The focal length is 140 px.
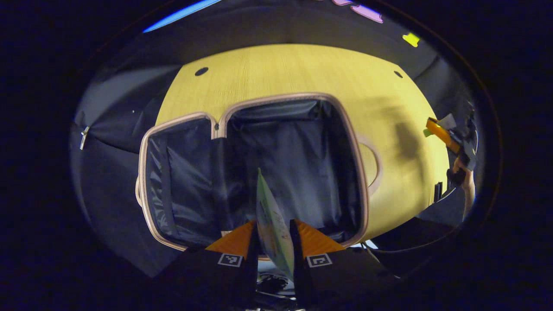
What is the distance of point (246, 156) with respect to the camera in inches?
10.03

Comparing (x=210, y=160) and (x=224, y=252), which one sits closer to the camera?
(x=224, y=252)

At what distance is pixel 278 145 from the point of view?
263 millimetres

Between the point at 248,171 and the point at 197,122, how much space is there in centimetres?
14.6

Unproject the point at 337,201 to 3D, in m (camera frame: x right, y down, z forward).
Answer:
(0.121, 0.099, 0.240)

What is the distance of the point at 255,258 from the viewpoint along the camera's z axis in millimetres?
73

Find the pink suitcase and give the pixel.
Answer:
(365, 172)

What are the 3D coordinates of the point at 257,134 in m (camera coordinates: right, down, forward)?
(-0.037, -0.053, 0.266)

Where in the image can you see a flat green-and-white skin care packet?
(270, 216)

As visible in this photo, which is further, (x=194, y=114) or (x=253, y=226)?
(x=194, y=114)

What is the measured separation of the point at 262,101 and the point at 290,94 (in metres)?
0.052

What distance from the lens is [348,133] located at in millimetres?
203

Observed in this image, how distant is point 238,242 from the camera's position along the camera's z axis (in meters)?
0.088

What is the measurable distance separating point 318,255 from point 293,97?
245mm

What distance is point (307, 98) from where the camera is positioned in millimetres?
222

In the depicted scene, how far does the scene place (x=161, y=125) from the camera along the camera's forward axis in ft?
0.687

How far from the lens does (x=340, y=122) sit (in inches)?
8.46

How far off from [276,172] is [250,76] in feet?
1.022

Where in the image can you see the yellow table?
(302, 73)

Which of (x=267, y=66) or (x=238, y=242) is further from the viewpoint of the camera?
(x=267, y=66)
